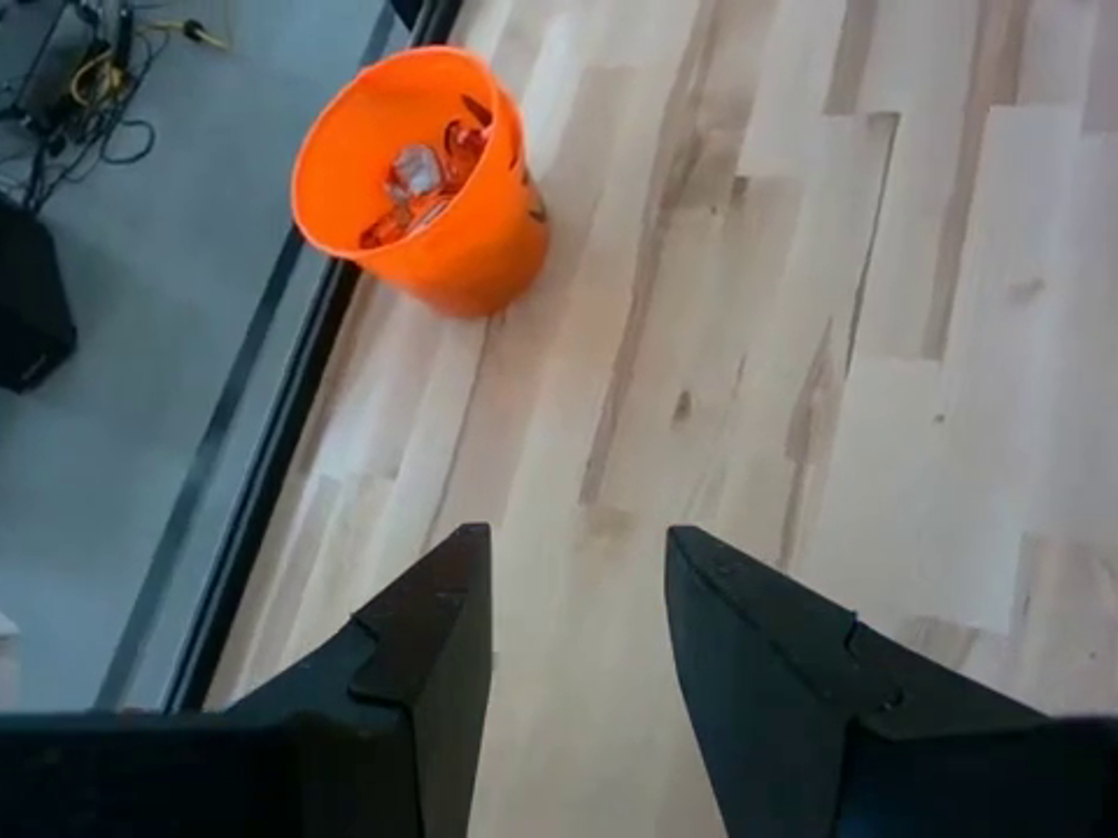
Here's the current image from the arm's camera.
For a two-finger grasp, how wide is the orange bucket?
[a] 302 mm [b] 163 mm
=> b
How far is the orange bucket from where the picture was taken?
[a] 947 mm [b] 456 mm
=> b
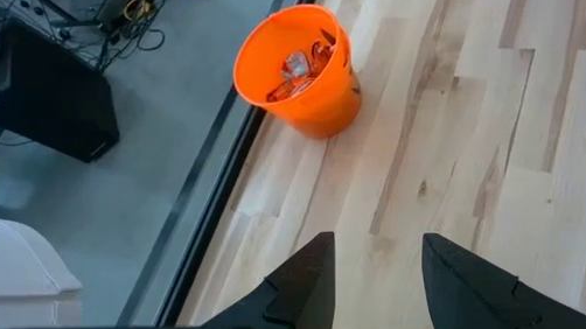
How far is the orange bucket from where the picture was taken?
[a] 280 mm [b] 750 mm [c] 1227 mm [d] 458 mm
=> d
